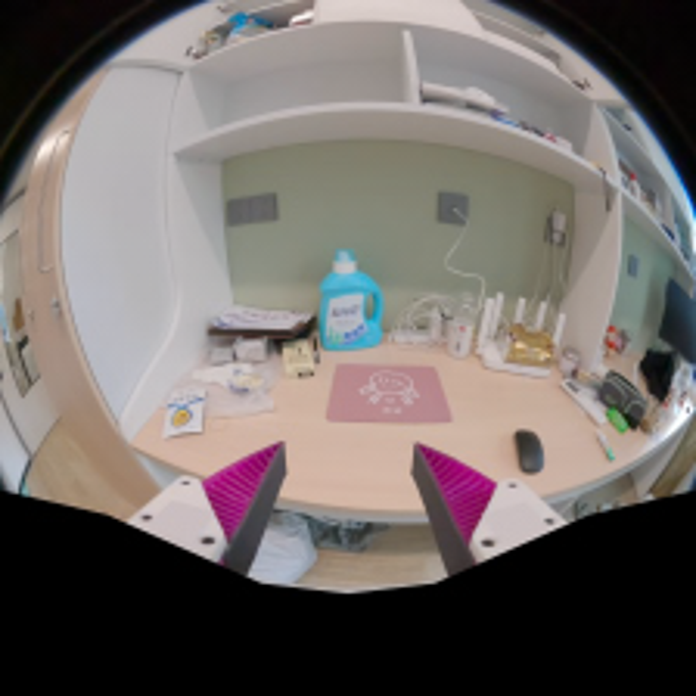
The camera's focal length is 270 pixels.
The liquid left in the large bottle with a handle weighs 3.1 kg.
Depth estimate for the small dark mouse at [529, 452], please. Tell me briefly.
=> The z-distance from the camera to the small dark mouse at [529, 452] is 39.6 centimeters.
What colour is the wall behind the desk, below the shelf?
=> Pale green
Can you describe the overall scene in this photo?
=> A fisheye view shows a desk built in beneath white shelves, with a large bottle, a mat, a computer mouse and assorted clutter on it. Cables and a white device with several upright antennas sit toward the back. Two gripper fingers reach in from the bottom of the view.
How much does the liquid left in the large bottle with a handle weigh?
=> The liquid left in it weighs 3.1 kg.
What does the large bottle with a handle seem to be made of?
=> Plastic
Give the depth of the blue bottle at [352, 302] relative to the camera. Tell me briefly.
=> The depth of the blue bottle at [352, 302] is 71.1 centimeters.
